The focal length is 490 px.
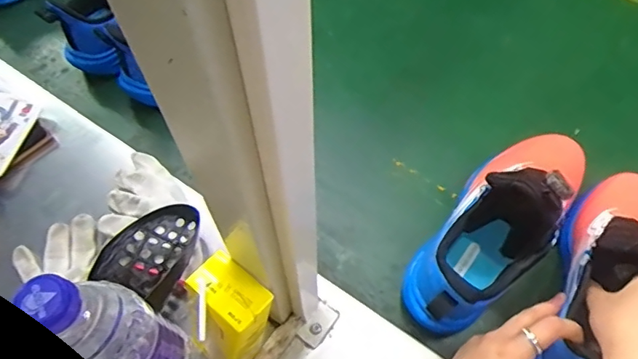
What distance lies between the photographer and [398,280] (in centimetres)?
53.1

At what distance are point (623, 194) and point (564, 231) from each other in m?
0.07

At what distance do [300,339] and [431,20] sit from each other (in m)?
0.50

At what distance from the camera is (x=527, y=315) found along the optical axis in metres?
0.42

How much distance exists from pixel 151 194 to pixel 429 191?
1.024 feet

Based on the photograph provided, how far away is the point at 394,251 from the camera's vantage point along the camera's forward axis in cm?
54.6

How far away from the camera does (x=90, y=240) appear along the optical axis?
51.9 centimetres

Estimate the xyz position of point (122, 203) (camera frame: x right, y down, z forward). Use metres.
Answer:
(-0.213, 0.026, 0.530)

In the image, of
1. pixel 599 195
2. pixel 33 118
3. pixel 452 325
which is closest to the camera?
pixel 452 325

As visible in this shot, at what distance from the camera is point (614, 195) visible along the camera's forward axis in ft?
1.66

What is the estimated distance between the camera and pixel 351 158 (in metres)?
0.77

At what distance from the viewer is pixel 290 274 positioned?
0.34m

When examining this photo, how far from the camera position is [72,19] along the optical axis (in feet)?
1.95

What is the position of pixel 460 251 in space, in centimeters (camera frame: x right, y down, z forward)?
(14.5, 7.4, 50.4)

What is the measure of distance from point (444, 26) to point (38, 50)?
0.59 m

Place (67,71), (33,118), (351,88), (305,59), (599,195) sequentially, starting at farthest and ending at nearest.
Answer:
(351,88) → (67,71) → (33,118) → (599,195) → (305,59)

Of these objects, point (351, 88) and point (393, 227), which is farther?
point (351, 88)

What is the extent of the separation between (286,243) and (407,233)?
0.936 ft

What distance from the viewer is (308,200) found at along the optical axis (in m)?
0.28

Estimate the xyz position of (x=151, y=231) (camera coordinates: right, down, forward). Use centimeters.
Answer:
(-17.2, 5.4, 50.3)

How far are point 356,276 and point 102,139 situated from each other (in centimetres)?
33.9

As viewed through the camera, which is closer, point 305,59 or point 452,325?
point 305,59

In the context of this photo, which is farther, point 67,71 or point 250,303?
point 67,71
